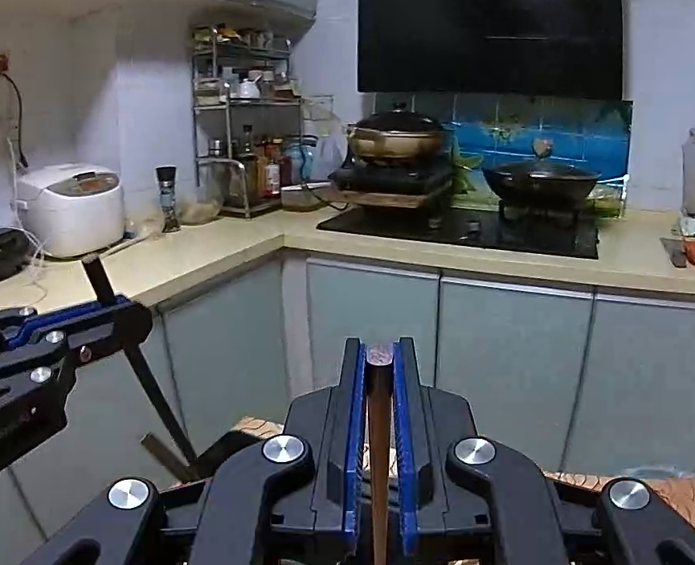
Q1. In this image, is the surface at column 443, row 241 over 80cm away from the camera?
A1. yes

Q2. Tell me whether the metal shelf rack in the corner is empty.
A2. No, it holds items.

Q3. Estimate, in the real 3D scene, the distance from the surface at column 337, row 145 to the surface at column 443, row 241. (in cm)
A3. about 72cm

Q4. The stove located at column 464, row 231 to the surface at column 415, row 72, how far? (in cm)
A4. about 56cm

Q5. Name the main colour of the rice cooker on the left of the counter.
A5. White

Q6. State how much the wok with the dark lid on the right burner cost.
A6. The photo can't show what the wok cost, so I can't tell.

